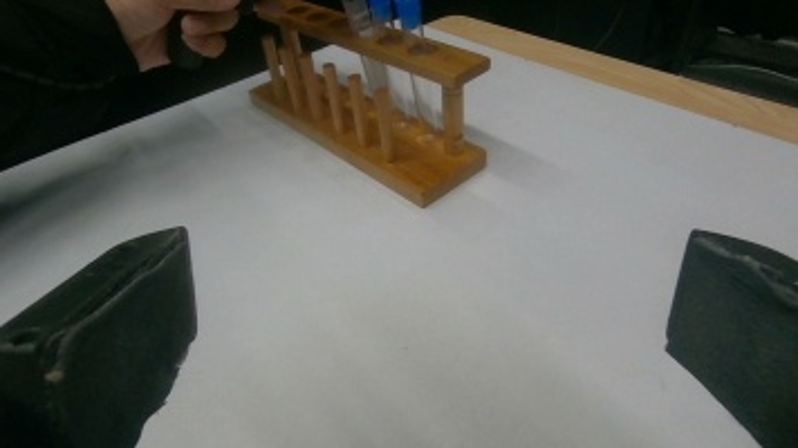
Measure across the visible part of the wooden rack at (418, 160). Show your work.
Physical span ≈ 10.1 cm
Edges: (349, 163), (389, 30)
Span in pixels = √((389 - 349)² + (163 - 30)²) = 139 px
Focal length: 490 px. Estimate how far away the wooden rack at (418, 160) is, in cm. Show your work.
Distance from the camera = focal length × physical span / span in pixels = 490 × 10.1 / 139 = 35.6 cm
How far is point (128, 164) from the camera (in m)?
0.417
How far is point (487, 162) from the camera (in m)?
0.369
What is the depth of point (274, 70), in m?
0.433
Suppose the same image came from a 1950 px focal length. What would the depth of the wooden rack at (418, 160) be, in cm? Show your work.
Distance from the camera = focal length × physical span / span in pixels = 1950 × 10.1 / 139 = 141.7 cm
